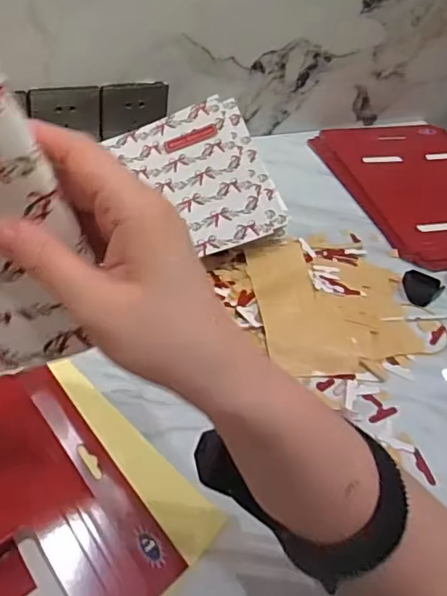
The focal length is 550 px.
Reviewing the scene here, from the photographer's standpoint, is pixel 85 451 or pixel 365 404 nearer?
pixel 85 451

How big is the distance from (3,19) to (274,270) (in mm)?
387

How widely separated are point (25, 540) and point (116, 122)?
1.492 feet

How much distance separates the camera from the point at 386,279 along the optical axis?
60.8 cm

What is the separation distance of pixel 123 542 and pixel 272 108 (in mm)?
559

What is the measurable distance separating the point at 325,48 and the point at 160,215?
56.4 centimetres

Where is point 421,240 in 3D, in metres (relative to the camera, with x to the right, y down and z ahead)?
(0.225, -0.073, 0.657)

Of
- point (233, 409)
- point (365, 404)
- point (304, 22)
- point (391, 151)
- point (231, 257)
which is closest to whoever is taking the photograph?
point (233, 409)

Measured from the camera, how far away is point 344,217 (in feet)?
2.174

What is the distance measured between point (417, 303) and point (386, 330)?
0.070m

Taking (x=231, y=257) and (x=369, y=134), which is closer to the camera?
(x=231, y=257)

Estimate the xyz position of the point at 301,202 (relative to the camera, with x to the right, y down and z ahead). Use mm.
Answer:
(97, -126, 699)

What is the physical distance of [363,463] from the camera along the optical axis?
0.295m

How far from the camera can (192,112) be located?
1.959 ft

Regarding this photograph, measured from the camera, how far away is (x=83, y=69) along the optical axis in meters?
0.590

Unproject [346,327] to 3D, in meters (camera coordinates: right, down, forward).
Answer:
(0.113, 0.021, 0.548)

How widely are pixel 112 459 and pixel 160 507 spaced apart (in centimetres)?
4.7

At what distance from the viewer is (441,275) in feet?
2.088

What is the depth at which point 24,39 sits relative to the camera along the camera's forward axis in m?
0.539

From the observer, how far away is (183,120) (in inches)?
23.39

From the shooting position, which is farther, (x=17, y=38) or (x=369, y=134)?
(x=369, y=134)

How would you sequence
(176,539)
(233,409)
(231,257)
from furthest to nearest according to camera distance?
(231,257), (176,539), (233,409)

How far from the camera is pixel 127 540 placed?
0.400 metres
